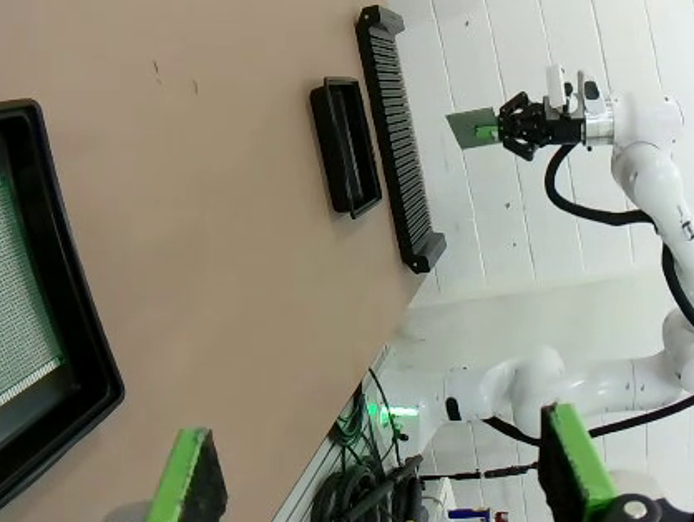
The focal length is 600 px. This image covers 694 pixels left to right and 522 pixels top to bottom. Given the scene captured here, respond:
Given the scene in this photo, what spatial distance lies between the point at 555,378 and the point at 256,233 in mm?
754

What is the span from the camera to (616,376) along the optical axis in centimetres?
105.0

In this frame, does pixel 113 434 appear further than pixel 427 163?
No

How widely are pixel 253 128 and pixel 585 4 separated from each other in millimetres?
1752

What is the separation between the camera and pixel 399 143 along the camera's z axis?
3.515 ft

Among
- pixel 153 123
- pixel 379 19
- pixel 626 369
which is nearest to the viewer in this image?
pixel 153 123

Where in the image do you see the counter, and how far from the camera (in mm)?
(200, 170), 514 mm

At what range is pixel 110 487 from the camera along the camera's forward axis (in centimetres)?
36.1

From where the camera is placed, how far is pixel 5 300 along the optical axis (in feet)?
1.01

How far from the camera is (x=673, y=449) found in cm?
217.3

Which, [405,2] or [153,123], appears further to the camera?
[405,2]

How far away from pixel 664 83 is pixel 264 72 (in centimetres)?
176.1

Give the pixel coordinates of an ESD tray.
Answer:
(75, 320)

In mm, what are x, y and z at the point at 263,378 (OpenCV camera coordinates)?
(-82, 113, 569)

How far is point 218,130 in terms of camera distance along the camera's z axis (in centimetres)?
55.0

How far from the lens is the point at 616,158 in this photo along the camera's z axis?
922 millimetres

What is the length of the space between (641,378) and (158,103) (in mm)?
970

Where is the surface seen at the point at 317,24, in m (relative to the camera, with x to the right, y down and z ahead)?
(-0.046, -0.339, 0.816)

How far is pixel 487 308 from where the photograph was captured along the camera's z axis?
2231 mm
